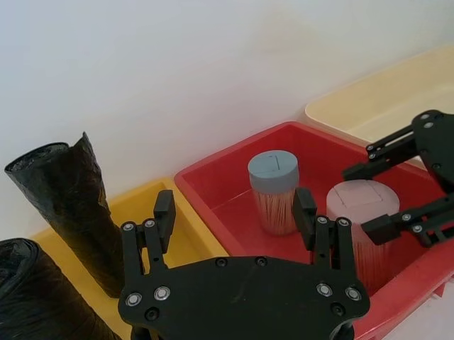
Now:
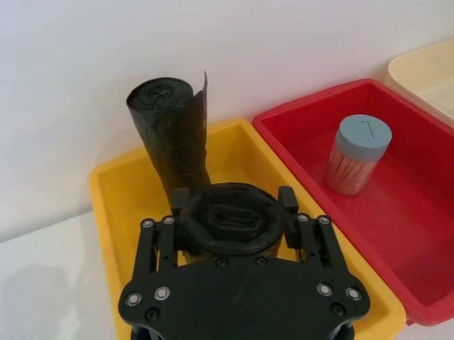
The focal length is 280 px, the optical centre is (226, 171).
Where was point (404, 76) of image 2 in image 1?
[329, 116]
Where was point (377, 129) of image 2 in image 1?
[282, 160]
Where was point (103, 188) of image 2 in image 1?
hidden
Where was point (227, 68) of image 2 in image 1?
[134, 132]
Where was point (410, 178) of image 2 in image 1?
hidden
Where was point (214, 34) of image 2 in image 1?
[112, 105]
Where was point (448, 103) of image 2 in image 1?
[384, 132]
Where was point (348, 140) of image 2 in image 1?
[255, 175]
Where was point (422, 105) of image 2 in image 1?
[336, 133]
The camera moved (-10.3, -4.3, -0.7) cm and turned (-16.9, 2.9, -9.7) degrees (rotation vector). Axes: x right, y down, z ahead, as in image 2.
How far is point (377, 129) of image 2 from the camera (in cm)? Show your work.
Match in image 1: (282, 160)
Lens distortion: small
With the camera's turn undone = (282, 160) rotated by (16.9, -2.9, 9.7) degrees = (278, 84)
Parallax in x = 278 - 377 = -99 px
Pixels from centre = 278 - 226 = 52 px
Depth = (focal length * move right - pixels from centre * move ahead) / parallax = (280 * (-10.3) - 52 * (-0.7)) / (-99) = (-2884 - (-36.4)) / (-99) = -2847.6 / (-99) = 28.8 cm
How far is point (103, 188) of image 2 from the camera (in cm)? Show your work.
Match in image 1: hidden, so can't triangulate
Depth by eye ≈ 27.6 cm
